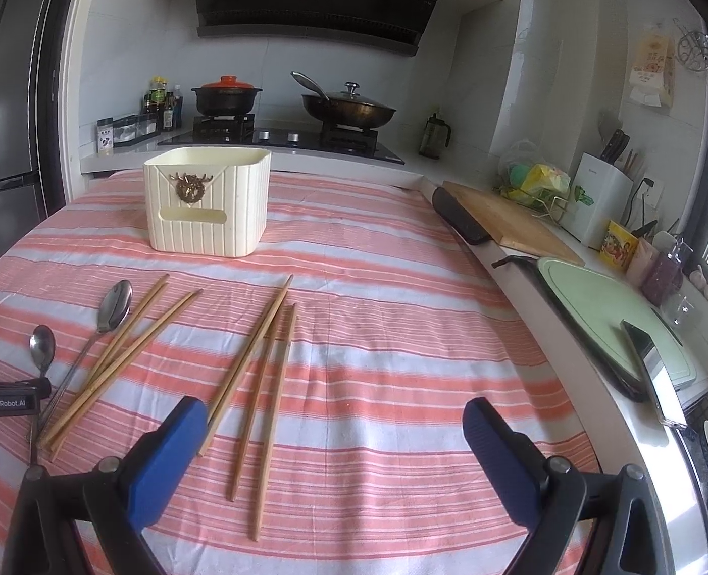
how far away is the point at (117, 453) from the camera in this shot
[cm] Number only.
15
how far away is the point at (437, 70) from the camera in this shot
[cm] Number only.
109
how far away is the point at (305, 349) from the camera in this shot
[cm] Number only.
28
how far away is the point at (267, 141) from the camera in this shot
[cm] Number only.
82
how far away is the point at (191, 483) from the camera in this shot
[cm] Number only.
15
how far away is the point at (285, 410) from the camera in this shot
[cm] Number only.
23
